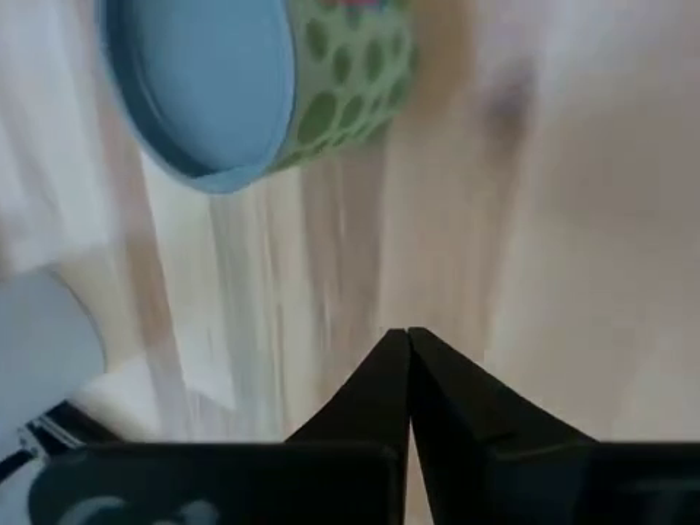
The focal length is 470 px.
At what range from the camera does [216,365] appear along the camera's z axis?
0.852 ft

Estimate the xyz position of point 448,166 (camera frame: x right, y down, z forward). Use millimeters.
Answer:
(31, -30, 147)

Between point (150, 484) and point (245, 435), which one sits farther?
point (245, 435)

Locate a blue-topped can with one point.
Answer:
[255,79]

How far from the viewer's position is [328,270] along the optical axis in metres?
0.19

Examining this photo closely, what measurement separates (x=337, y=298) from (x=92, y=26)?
161mm

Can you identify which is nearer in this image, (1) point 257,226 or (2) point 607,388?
(2) point 607,388

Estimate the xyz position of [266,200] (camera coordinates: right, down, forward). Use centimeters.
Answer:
(-3.4, -2.5, 19.4)

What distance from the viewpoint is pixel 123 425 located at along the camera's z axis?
365 mm

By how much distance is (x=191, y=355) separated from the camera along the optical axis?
0.27m

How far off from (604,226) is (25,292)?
1.134 ft

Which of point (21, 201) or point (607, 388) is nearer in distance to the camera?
point (607, 388)

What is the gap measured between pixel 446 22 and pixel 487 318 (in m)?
0.09

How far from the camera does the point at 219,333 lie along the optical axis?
0.811ft

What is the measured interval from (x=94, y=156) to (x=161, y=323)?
0.318 feet

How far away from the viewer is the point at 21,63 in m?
0.25

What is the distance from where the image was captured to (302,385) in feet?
0.74

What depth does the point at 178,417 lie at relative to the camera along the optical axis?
0.31 m
